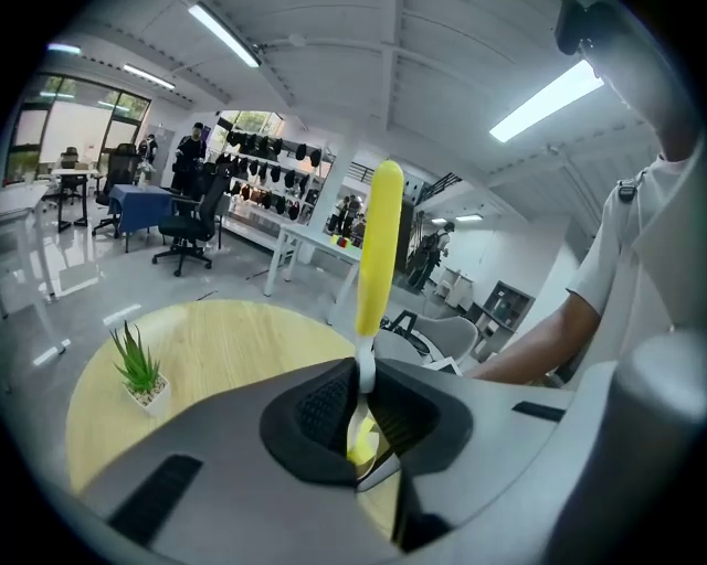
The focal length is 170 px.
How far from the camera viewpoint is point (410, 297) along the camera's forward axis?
3.324 metres

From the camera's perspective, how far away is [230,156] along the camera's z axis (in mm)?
2157

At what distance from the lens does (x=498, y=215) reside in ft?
11.224

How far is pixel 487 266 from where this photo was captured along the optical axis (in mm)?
3488

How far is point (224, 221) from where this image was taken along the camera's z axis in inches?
103.38

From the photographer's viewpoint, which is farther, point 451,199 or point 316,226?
point 451,199

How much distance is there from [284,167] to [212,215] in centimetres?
133.5

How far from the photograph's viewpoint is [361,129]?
2320mm

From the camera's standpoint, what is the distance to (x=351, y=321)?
77.20 inches

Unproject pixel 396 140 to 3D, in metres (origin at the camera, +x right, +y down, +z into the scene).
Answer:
(0.692, -2.389, 2.350)

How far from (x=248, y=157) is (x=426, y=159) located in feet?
9.926

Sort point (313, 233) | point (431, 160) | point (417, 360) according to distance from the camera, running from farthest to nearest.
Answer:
point (431, 160)
point (313, 233)
point (417, 360)

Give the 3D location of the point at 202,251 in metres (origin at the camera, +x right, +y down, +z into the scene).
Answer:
(-1.893, -0.343, 1.619)

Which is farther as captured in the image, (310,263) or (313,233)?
(310,263)

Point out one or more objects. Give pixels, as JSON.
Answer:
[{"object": "brush", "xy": [381, 243]}]

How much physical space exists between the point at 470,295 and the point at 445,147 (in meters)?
3.346

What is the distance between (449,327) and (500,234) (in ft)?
13.126

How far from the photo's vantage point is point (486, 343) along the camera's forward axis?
2.359m
